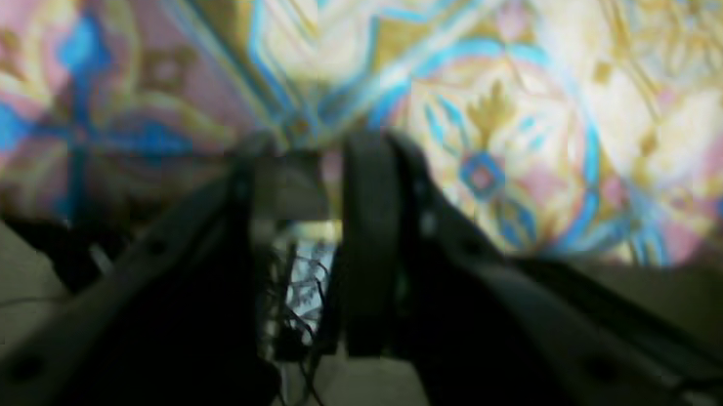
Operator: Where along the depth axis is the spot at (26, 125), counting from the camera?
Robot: ~14.4 centimetres
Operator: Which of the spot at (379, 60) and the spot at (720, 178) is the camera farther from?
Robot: The spot at (720, 178)
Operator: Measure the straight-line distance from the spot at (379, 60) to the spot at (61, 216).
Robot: ~10.6 centimetres
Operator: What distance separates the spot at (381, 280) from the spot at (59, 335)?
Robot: ~5.3 centimetres
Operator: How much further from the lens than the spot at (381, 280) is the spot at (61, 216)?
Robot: ~5.5 centimetres
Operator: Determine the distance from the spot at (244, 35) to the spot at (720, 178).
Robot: ~17.5 centimetres
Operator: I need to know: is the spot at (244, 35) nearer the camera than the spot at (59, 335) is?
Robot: No
